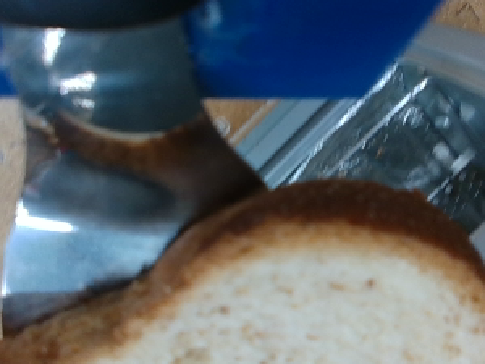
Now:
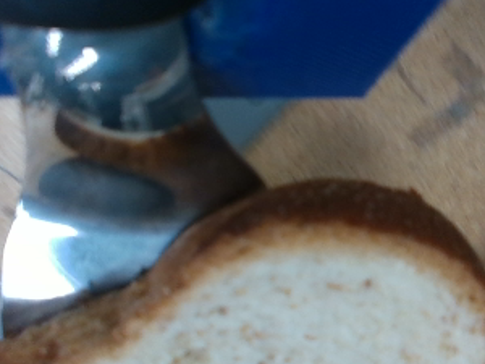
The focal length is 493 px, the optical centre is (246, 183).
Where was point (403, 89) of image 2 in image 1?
out of view
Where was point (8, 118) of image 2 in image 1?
out of view
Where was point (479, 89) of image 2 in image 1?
out of view
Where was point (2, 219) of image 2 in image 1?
out of view
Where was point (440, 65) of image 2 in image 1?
out of view
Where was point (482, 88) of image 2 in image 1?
out of view
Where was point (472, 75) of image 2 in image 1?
out of view
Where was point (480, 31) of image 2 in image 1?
out of view
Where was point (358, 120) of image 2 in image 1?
out of view
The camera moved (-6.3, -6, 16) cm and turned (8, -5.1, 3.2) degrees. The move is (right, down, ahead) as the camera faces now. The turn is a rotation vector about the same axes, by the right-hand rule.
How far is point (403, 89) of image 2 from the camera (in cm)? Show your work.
Same point in image 1: out of view, so can't triangulate
Depth ~ 22.2 cm
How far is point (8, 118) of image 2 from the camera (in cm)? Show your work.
Same point in image 1: out of view, so can't triangulate
Depth ~ 19.8 cm
